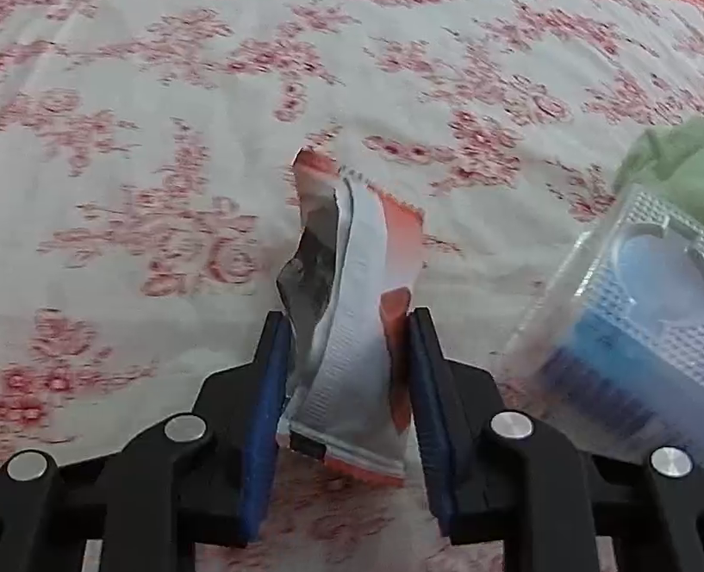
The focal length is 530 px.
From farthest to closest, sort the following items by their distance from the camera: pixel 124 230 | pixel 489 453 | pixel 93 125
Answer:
pixel 93 125 → pixel 124 230 → pixel 489 453

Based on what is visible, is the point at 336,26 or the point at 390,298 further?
the point at 336,26

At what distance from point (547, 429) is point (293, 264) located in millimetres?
81

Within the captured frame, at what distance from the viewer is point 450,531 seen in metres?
0.07

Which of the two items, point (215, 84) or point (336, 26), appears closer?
point (215, 84)

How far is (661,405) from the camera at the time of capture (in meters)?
0.12

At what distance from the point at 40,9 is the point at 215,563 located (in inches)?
10.56

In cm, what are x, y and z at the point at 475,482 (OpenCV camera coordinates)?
(1.8, 3.0, 7.4)

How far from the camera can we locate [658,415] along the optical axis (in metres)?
0.12

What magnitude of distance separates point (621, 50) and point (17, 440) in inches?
12.98

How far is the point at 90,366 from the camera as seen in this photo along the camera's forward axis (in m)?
0.13

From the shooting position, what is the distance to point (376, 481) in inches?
4.48

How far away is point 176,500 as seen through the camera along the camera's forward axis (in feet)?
0.22

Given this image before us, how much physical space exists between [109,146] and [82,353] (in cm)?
8.1

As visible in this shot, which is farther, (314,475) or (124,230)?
(124,230)

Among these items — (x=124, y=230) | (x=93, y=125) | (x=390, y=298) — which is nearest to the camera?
(x=390, y=298)

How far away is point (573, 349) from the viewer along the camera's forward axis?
130 millimetres

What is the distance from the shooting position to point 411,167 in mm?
183

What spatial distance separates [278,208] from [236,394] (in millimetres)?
86

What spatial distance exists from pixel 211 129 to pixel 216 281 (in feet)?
0.21

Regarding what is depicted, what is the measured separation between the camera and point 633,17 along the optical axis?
0.28 metres

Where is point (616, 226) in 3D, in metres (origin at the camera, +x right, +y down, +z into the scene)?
(0.078, -0.015, 0.142)

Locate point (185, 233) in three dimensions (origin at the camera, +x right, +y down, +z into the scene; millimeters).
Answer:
(-51, -15, 157)
